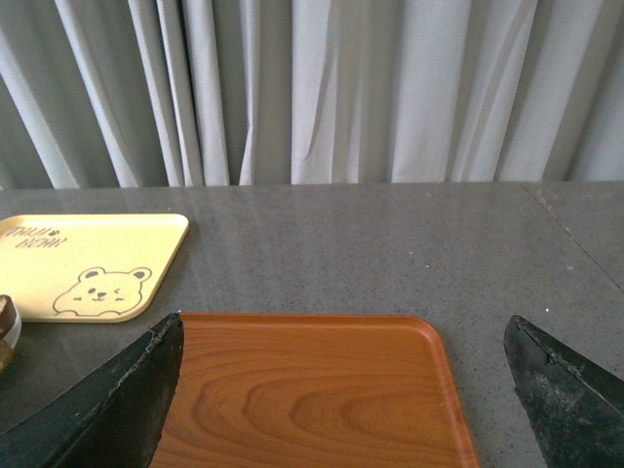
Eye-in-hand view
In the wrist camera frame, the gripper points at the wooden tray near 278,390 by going down.
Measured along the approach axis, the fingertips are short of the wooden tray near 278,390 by 16.5 centimeters.
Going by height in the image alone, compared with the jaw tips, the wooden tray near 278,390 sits lower.
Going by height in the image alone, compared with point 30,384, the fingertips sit higher.
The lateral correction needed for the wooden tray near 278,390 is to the left.
